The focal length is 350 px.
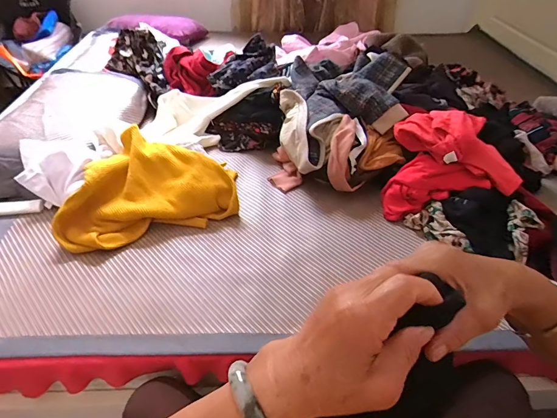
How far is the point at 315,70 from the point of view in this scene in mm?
1144

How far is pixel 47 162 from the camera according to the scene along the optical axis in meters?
0.85

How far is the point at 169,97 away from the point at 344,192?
657mm

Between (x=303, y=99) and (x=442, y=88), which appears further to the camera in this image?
(x=442, y=88)

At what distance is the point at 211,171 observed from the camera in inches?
34.03

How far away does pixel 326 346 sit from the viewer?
223 millimetres

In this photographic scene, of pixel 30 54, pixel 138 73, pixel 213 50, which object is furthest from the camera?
pixel 30 54

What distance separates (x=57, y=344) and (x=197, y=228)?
0.35 metres

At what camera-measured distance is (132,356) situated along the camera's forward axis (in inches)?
24.31

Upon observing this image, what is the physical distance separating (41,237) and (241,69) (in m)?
0.74

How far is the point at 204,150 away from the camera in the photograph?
39.56 inches

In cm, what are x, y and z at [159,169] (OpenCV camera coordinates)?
(-29.4, -9.8, 85.5)

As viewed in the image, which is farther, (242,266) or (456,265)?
(242,266)

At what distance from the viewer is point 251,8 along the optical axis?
5.692 ft

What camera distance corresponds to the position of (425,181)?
79.8 cm

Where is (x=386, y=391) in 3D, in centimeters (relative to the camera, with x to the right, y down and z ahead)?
(6.7, 11.4, 21.7)

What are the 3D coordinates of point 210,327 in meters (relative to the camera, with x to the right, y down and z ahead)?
(-0.153, 0.265, 0.780)

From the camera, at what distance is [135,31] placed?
4.025 feet

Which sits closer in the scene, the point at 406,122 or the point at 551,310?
the point at 551,310

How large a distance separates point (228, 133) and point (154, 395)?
0.75 m

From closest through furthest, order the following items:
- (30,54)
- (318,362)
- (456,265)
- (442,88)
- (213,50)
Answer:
(318,362) → (456,265) → (442,88) → (213,50) → (30,54)

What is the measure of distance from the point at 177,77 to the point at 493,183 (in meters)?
1.00

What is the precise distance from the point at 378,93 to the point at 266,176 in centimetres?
37.6
